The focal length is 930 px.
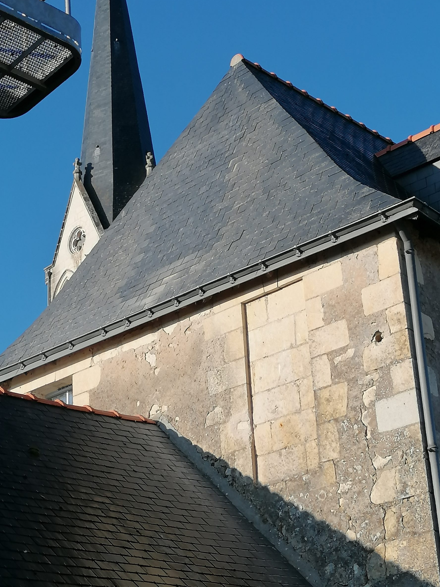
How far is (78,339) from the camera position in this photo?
10.8 m

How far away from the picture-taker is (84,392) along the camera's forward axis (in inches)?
429

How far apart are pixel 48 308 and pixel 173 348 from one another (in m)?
2.79

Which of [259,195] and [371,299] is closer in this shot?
[371,299]

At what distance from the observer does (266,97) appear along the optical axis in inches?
467

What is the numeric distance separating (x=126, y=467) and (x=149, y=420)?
1523 millimetres

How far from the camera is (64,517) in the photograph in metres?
7.15

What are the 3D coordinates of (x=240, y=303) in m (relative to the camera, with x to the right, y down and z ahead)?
(0.22, 0.10, 9.79)

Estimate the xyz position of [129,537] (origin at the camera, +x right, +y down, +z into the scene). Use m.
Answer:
(-0.71, 1.92, 7.31)

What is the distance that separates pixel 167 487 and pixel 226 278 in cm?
227

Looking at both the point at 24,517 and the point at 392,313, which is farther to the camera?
the point at 392,313

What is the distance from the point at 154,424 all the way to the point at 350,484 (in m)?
2.61

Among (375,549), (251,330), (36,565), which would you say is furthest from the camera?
(251,330)

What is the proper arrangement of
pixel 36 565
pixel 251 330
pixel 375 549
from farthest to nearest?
1. pixel 251 330
2. pixel 375 549
3. pixel 36 565

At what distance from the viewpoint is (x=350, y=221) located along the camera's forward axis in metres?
8.94

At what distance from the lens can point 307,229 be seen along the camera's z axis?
9.38m

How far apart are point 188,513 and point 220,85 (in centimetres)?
671

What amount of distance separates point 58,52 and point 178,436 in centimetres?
502

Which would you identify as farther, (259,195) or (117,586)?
(259,195)

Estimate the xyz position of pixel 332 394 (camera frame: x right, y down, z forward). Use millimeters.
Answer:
(1055, 946, 8695)

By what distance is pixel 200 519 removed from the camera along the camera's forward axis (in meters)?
8.31

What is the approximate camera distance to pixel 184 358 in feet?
33.2

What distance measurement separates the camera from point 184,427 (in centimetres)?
985
